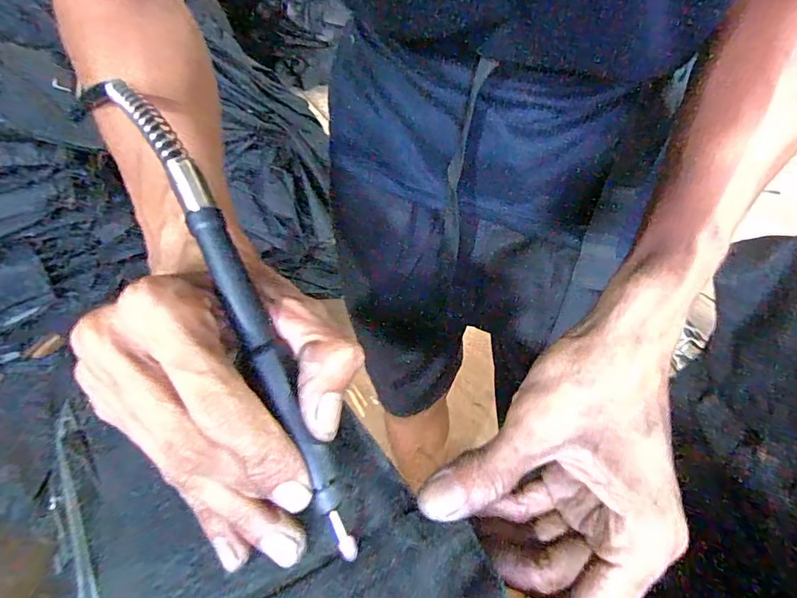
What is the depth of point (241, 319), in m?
0.183
